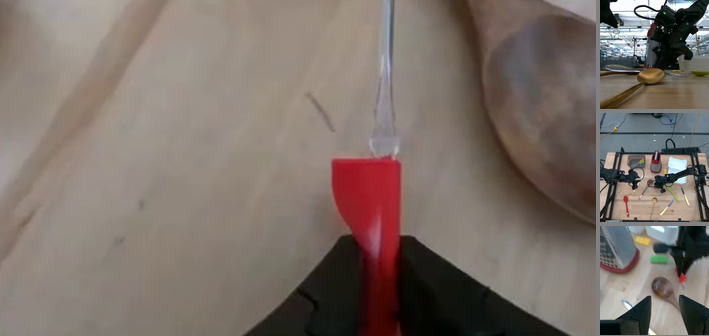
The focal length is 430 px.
(1) Give an estimate of the distance between pixel (x=223, y=331) and pixel (x=463, y=0). I need it in centimeters. Reply in plain English.
Solution: The distance from pixel (x=223, y=331) to pixel (x=463, y=0) is 11.9 cm.
(2) Depth reading at pixel (x=345, y=170)? I need it in centimeters. Reply in plain English.
Solution: The distance from the camera to pixel (x=345, y=170) is 9.3 cm.
(3) Does pixel (x=223, y=331) or pixel (x=76, y=2) sit farther from the camera? Reply in plain English.
Solution: From the camera's viewpoint, the farther of pixel (x=223, y=331) and pixel (x=76, y=2) is pixel (x=76, y=2).
(4) How far is pixel (x=463, y=0) from me, looking through this camera? I need it in centimeters. Reply in plain English.
Solution: The distance from the camera to pixel (x=463, y=0) comes out to 13.2 cm.
